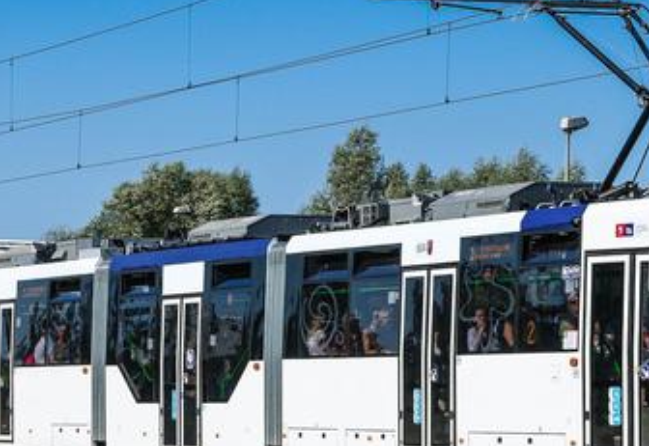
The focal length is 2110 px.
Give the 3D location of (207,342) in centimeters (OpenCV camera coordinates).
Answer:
(-182, 187, 3306)

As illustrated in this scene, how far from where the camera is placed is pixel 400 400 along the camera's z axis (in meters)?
28.1

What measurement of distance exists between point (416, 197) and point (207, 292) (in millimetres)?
4972

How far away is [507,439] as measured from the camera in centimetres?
2613

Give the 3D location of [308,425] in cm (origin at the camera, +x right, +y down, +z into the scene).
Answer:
(-23, 290, 3035)

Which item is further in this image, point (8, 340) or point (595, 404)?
point (8, 340)

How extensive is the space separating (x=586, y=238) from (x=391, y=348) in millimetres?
4305

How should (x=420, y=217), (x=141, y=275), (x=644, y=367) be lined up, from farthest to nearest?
(x=141, y=275) > (x=420, y=217) > (x=644, y=367)

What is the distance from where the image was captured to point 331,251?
1188 inches

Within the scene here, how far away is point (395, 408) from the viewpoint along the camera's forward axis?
2826cm

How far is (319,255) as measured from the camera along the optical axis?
30.5 meters

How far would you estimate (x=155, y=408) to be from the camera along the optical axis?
3426 centimetres

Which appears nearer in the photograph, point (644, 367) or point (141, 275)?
point (644, 367)

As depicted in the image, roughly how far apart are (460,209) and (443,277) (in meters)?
1.07

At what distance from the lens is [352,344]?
2933 centimetres

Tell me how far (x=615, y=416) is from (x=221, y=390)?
9.57 metres

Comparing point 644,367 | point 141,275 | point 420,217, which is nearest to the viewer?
point 644,367

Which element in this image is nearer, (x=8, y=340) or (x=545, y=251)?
(x=545, y=251)

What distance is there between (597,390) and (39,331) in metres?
16.1

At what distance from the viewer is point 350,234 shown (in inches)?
1174

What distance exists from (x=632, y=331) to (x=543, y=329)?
1687 millimetres

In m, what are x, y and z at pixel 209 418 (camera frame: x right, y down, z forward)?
(-1.78, 3.02, 32.85)

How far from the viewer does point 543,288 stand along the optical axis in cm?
2567
